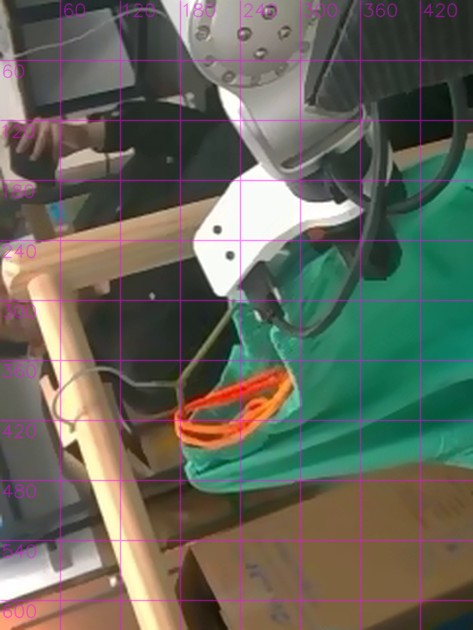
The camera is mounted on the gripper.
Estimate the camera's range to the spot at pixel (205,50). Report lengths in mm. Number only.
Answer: 312
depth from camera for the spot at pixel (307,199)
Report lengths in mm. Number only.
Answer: 357
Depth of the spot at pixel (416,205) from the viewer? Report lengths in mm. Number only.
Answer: 365
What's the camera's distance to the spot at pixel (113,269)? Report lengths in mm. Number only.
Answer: 553
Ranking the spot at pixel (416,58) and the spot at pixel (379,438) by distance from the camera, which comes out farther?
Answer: spot at pixel (379,438)
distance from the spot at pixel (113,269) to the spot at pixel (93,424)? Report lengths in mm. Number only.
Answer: 112
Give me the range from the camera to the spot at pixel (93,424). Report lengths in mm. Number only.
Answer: 510
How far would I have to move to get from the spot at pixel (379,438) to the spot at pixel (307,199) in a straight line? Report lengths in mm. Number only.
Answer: 273
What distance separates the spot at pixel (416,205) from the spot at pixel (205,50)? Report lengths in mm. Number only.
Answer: 120
